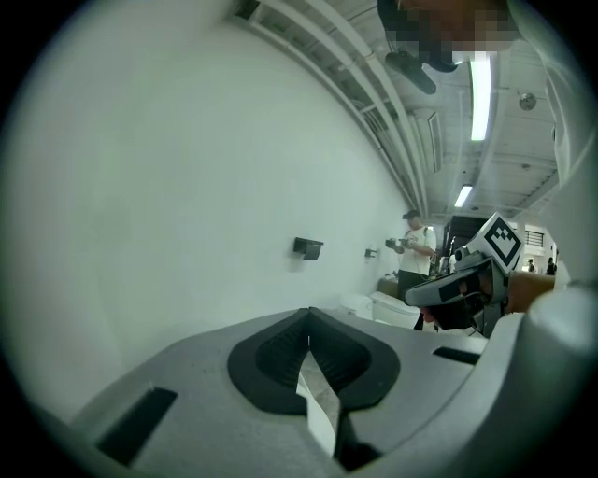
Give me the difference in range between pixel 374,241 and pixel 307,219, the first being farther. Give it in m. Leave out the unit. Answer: 0.85
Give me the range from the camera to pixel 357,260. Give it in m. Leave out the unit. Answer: 1.56
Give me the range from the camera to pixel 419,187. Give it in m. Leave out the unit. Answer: 2.29
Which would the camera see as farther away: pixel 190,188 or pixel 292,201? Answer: pixel 292,201
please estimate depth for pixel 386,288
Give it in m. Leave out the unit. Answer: 2.09
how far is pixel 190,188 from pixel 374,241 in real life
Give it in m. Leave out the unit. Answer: 1.98
